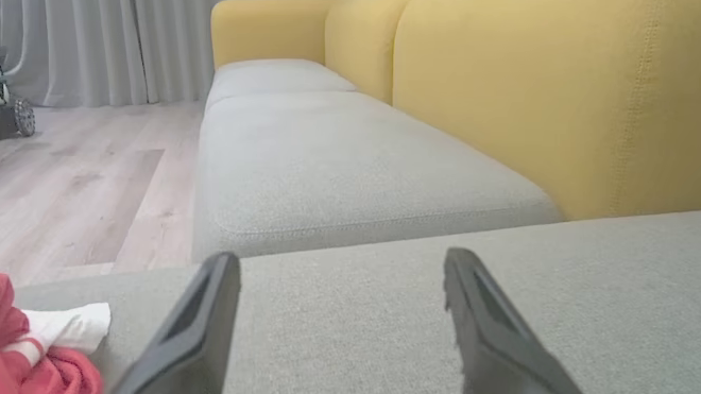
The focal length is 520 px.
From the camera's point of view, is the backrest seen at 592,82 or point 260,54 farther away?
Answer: point 260,54
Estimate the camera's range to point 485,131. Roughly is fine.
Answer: 114 cm
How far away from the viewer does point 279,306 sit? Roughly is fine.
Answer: 43 cm
